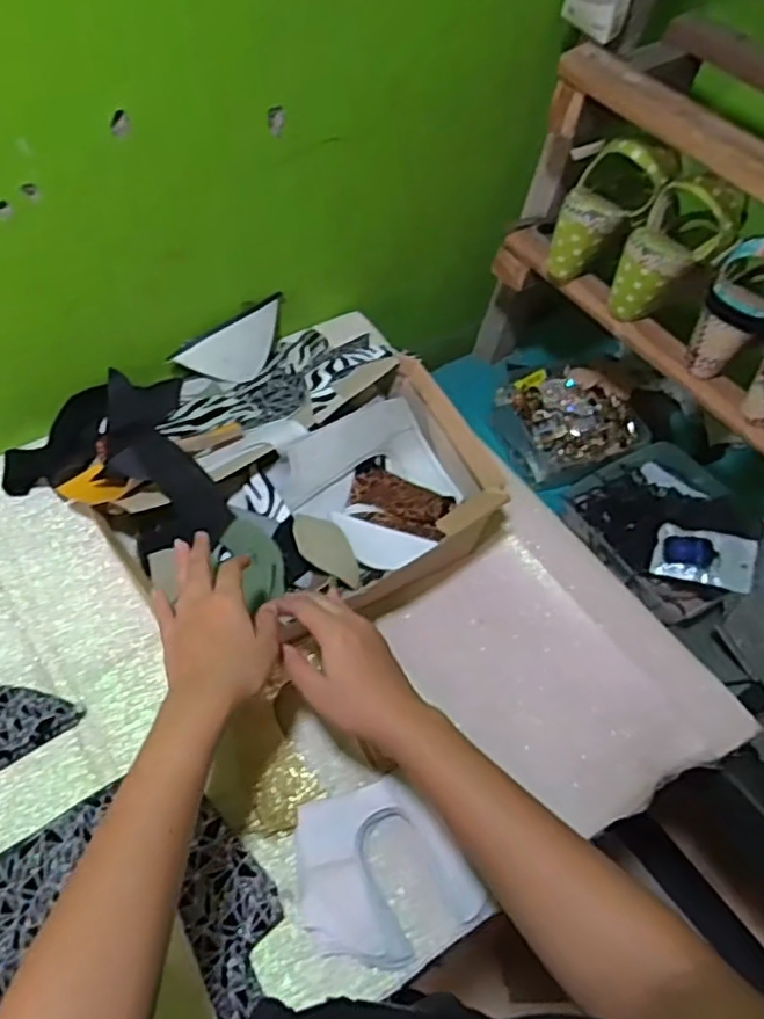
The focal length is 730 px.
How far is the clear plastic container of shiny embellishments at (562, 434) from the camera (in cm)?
96.1
